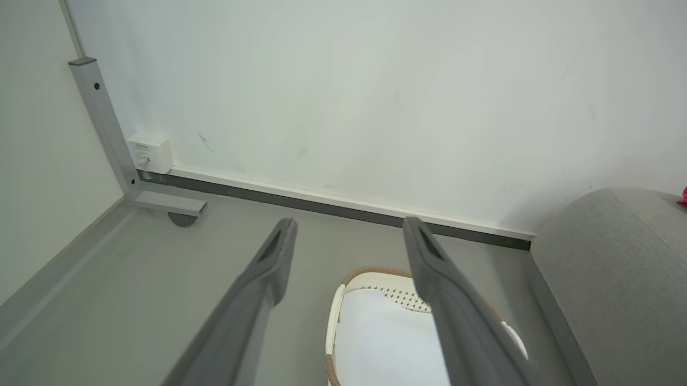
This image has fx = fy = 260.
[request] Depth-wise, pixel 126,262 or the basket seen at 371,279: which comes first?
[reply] basket seen at 371,279
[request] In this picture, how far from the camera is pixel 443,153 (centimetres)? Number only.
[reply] 65.6
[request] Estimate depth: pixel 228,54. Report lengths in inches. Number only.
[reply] 22.0
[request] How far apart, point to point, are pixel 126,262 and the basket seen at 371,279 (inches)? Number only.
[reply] 21.9
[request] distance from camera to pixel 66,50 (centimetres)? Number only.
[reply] 41.7
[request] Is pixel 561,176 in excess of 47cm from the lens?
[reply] Yep.
